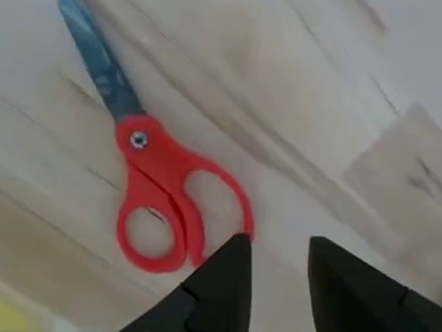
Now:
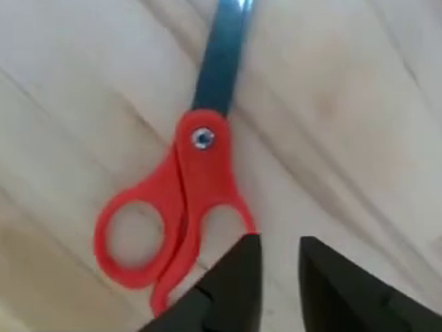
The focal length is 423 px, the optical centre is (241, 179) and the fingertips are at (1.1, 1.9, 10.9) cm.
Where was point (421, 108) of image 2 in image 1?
[321, 60]
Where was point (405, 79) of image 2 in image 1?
[305, 38]
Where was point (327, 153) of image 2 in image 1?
[249, 107]
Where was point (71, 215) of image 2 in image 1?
[43, 189]
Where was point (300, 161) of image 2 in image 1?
[226, 116]
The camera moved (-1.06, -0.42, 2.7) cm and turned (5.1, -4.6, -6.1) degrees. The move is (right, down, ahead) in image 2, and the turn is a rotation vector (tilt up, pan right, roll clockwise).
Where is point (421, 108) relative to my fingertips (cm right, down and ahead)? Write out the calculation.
In image 1: (321, 60)
Lens distortion: small
Without the rotation = (321, 60) rotated by (-5.1, 4.6, 6.1) degrees = (365, 109)
Parallax in x = 365 - 421 = -56 px
Pixels from centre = 365 - 241 = 124 px
Depth = (focal length * move right - pixels from centre * move ahead) / parallax = (423 * (-1.06) - 124 * 2.7) / (-56) = (-448.38 - 334.8) / (-56) = -783.18 / (-56) = 14.0 cm
Right of the camera = (x - centre x) * depth / focal length = (421 - 241) * 14.0 / 423 = 6.0 cm
Down from the camera = (y - centre y) * depth / focal length = (108 - 179) * 14.0 / 423 = -2.3 cm
From the fingertips = (right, down, depth) - fingertips = (6.0, -2.3, 14.0) - (1.1, 1.9, 10.9) = (4.9, -4.2, 3.1) cm
Between the fingers? no
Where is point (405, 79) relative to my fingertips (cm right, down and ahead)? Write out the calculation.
In image 1: (305, 38)
Lens distortion: small
Without the rotation = (305, 38) rotated by (-5.1, 4.6, 6.1) degrees = (351, 86)
Parallax in x = 351 - 405 = -54 px
Pixels from centre = 351 - 241 = 110 px
Depth = (focal length * move right - pixels from centre * move ahead) / parallax = (423 * (-1.06) - 110 * 2.7) / (-54) = (-448.38 - 297) / (-54) = -745.38 / (-54) = 13.8 cm
Right of the camera = (x - centre x) * depth / focal length = (405 - 241) * 13.8 / 423 = 5.4 cm
Down from the camera = (y - centre y) * depth / focal length = (79 - 179) * 13.8 / 423 = -3.3 cm
From the fingertips = (right, down, depth) - fingertips = (5.4, -3.3, 13.8) - (1.1, 1.9, 10.9) = (4.3, -5.2, 2.9) cm
Between the fingers? no
